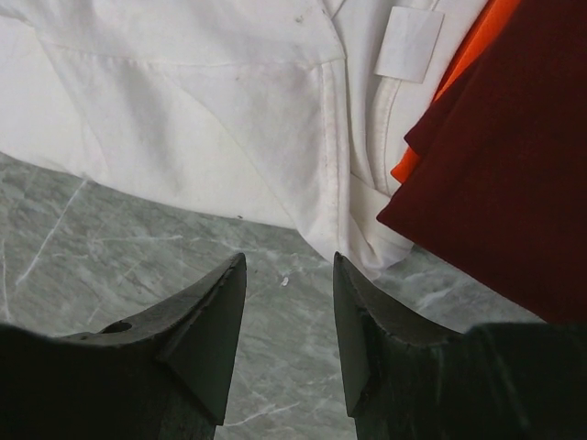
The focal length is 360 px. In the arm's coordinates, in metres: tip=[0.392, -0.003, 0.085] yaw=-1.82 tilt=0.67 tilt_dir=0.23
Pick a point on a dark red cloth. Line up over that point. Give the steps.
Dark red cloth: pixel (493, 197)
Where the gripper would land: (322, 228)
Offset right in the image: about 0.075 m
Offset up in the image: about 0.028 m
Image right, in the arm's axes = (cos(yaw), sin(yaw)) = (cos(-1.82), sin(-1.82)) = (-0.247, -0.969)
Image up, in the arm's axes = (-sin(yaw), cos(yaw)) = (0.969, -0.247)
Move = offset right * image right + offset up * image up = 0.075 * (-0.247, -0.969) + 0.028 * (0.969, -0.247) = (0.009, -0.080) m
Goal = tip + move = (0.392, -0.003) + (0.009, -0.080) = (0.401, -0.083) m
Length of the move = sqrt(0.009^2 + (-0.080)^2) = 0.081 m
Lined up before the move (within 0.02 m)? 0.081 >= 0.02, so no
